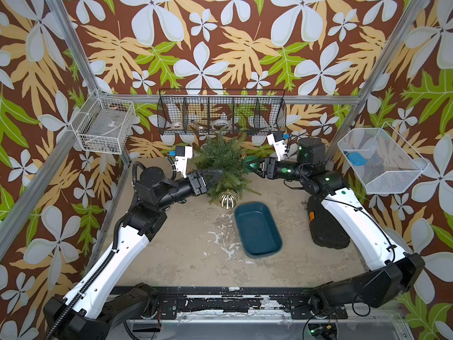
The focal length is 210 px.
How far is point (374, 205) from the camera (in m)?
0.887
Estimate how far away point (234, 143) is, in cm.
80.8
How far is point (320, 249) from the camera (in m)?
0.901
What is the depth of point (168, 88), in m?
0.924
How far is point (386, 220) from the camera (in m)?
0.824
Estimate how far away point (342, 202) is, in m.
0.474
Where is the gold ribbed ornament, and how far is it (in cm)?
(227, 200), 75.4 cm
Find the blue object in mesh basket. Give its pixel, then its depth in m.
(357, 159), 0.877 m
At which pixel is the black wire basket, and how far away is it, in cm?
(210, 111), 99.0 cm
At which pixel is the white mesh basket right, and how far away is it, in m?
(384, 165), 0.831 m
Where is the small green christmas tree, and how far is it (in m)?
(220, 149), 0.794 m
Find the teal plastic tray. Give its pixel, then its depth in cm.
(259, 232), 94.7 cm
